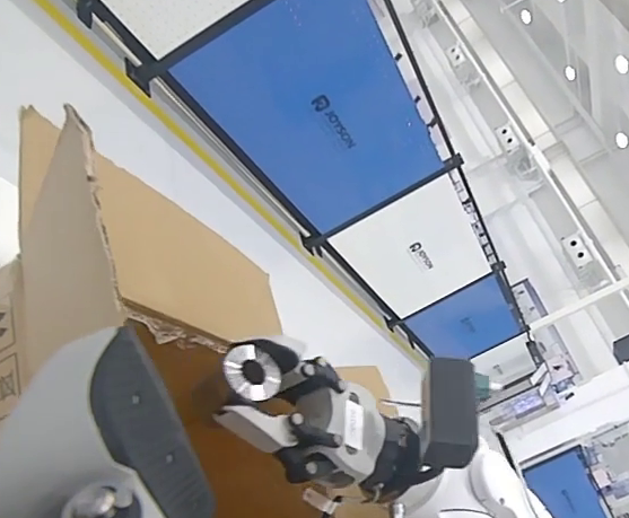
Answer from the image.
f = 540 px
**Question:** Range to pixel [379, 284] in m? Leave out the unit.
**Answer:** 4.30

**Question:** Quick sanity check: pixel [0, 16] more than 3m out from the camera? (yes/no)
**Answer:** No.

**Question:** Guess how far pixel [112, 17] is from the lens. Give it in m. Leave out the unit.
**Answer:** 2.50

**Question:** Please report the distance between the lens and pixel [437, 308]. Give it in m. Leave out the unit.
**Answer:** 4.56

